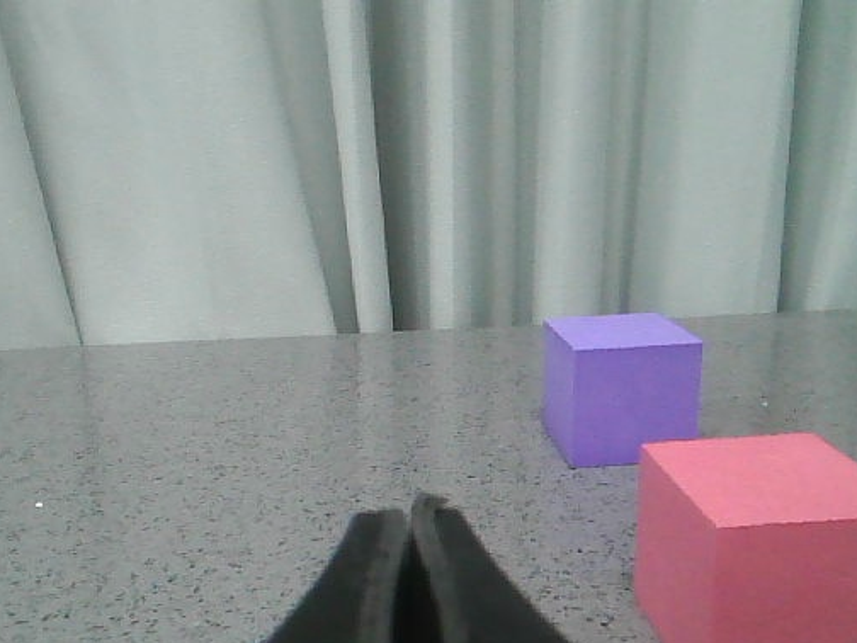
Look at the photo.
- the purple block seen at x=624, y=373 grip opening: 0.078 meters
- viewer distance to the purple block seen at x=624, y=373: 0.388 meters
